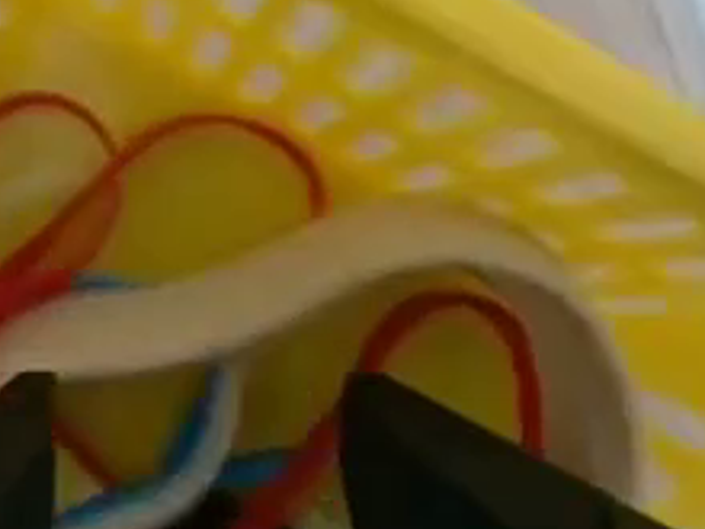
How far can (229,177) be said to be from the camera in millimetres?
136

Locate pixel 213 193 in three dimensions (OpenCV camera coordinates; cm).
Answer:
(-1.8, -0.9, 13.6)

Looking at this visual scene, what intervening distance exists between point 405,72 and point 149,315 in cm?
3.7

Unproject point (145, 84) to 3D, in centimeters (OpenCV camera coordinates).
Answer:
(-2.6, -2.3, 13.1)

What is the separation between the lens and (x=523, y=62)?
0.084 m

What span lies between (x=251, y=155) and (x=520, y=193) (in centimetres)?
3.7

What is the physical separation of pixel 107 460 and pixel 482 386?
4.8cm

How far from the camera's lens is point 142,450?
0.435 feet

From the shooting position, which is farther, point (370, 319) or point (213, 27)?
point (370, 319)

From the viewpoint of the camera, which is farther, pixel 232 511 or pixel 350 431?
pixel 232 511

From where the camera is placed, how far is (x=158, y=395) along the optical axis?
132 millimetres

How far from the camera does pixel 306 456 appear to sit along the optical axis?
13.1 centimetres

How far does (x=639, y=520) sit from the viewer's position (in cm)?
7.9

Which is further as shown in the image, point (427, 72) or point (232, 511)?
point (232, 511)

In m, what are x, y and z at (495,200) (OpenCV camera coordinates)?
(0.015, -0.007, 0.119)

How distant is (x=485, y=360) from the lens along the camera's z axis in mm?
136

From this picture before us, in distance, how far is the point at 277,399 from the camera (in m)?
0.137

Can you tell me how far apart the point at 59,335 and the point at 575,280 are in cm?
5.5

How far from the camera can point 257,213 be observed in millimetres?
138

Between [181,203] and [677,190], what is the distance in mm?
64

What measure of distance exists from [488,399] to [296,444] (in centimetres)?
2.4
